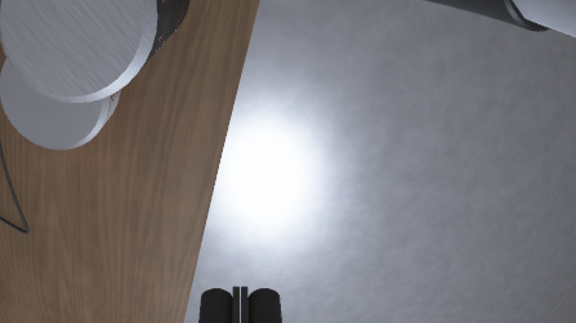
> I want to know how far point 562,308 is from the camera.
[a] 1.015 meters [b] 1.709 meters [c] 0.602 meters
[b]
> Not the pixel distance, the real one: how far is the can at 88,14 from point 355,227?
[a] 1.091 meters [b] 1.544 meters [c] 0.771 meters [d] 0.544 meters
[a]
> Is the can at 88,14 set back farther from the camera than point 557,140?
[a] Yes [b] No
[b]
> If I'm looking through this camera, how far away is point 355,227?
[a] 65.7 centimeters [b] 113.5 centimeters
[b]
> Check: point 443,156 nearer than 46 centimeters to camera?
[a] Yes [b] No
[b]
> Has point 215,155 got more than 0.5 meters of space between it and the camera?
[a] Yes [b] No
[b]
